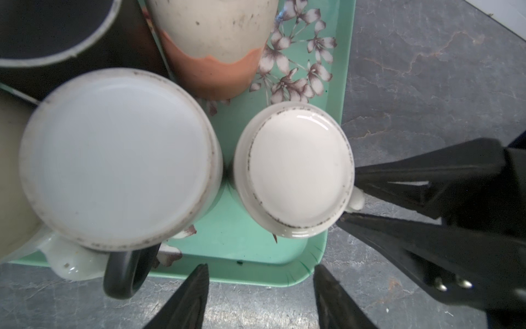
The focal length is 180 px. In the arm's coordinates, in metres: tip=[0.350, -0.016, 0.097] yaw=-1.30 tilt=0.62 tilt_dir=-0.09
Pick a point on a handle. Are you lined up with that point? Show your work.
Handle: at (128, 266)
Going straight down, the gripper lands at: (236, 233)
Error right in the image ≈ -0.068 m
Error up in the image ≈ 0.000 m
Image right, in the arm's axes = (cos(yaw), sin(yaw)) = (cos(-1.30), sin(-1.30)) = (0.267, -0.964)
Image up, in the arm's axes = (-sin(yaw), cos(yaw)) = (0.964, 0.267)
Move = error right × image right + error up × image up = -0.068 × (0.267, -0.964) + 0.000 × (0.964, 0.267) = (-0.018, 0.066) m
Target = tip + move = (0.350, -0.016) + (-0.018, 0.066) = (0.332, 0.050) m
Length of the move = √((-0.018)² + 0.066²) = 0.068 m
Lined up (within 0.02 m)? 0.068 ≥ 0.02, so no
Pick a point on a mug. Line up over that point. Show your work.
Mug: at (293, 165)
Going straight down, the gripper lands at: (236, 233)
Error right in the image ≈ 0.022 m
Error up in the image ≈ 0.054 m
Image right, in the arm's axes = (cos(yaw), sin(yaw)) = (cos(-1.30), sin(-1.30)) = (0.267, -0.964)
Image up, in the arm's axes = (-sin(yaw), cos(yaw)) = (0.964, 0.267)
Move = error right × image right + error up × image up = 0.022 × (0.267, -0.964) + 0.054 × (0.964, 0.267) = (0.058, -0.007) m
Target = tip + move = (0.350, -0.016) + (0.058, -0.007) = (0.408, -0.023) m
Length of the move = √(0.058² + (-0.007)²) = 0.058 m
Lined up to begin with (within 0.02 m)? 0.058 ≥ 0.02, so no
